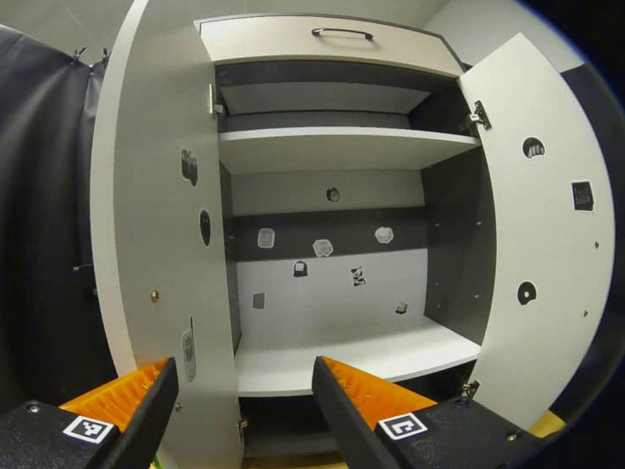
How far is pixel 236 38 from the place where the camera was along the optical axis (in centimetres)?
35.1

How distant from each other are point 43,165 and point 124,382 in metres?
0.710

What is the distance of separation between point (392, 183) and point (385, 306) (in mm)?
349

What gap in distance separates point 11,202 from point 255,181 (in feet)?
1.947

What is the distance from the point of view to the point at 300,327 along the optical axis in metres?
0.632

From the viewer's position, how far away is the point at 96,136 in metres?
0.096

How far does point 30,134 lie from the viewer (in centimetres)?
34.4

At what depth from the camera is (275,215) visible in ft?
2.038

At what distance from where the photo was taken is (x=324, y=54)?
0.381 m

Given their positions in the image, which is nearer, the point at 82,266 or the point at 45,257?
the point at 45,257

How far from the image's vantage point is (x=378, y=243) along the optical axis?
0.664 meters

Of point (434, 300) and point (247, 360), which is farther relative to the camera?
point (434, 300)

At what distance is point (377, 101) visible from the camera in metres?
0.596

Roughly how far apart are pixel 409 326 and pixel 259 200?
19.85 inches

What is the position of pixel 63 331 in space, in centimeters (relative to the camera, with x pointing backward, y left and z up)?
(-43.3, 61.0, -28.6)

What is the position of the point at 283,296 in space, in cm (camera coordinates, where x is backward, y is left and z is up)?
(-62.5, 6.3, -16.4)

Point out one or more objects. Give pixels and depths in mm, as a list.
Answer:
- shoe cabinet (346,153): 513 mm
